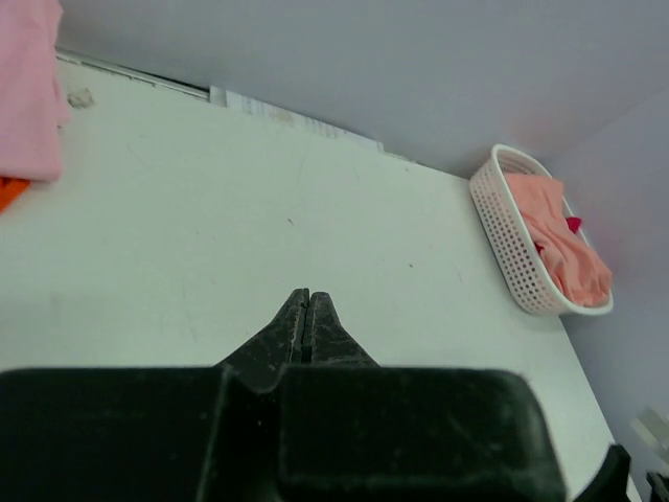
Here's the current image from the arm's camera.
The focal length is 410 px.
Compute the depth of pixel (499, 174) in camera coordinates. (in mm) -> Looks like 749 mm.
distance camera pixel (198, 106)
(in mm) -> I'd say 531 mm.
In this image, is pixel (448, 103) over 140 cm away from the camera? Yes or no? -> No.
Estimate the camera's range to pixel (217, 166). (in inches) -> 20 in or so.
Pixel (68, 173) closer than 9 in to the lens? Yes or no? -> No.
